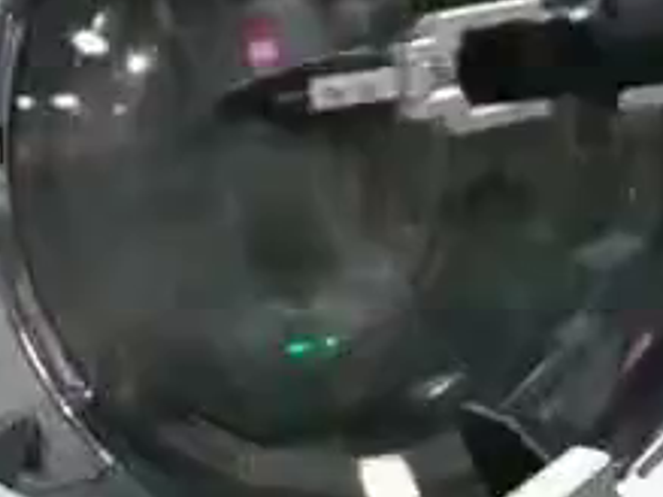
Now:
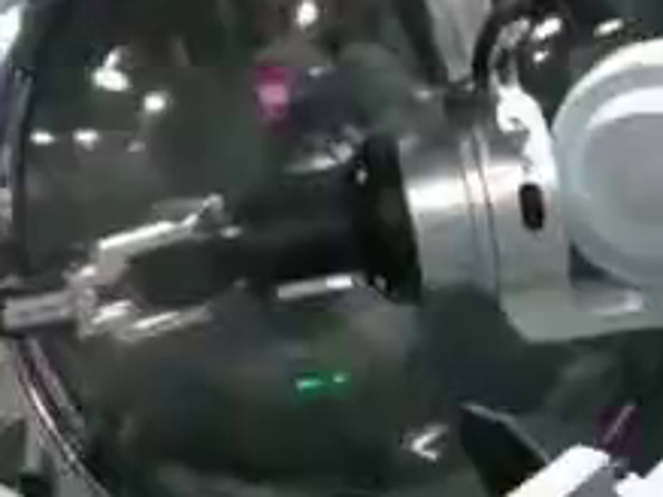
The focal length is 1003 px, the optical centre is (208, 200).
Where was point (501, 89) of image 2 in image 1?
moved
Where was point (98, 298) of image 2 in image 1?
moved
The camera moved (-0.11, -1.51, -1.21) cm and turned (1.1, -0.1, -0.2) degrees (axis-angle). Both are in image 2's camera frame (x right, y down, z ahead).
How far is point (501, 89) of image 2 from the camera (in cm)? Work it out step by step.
In image 1: it moved, so can't triangulate
Depth by eye: about 37.5 cm
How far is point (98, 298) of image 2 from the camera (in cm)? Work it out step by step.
In image 1: it moved, so can't triangulate
Depth by eye: about 37.8 cm
